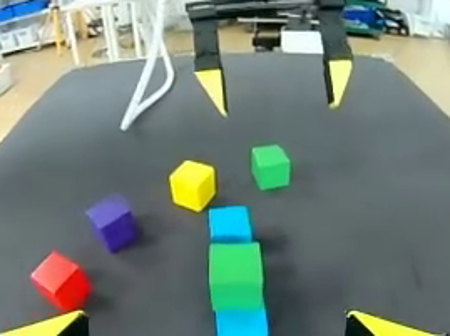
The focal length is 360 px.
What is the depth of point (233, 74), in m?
0.579
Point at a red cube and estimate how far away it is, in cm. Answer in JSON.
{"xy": [57, 280], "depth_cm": 22.6}
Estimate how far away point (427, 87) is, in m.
2.413
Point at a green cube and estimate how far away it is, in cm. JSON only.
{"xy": [236, 264], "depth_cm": 19.8}
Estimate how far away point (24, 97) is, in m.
2.569
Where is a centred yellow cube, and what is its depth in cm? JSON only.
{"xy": [194, 179], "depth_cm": 31.2}
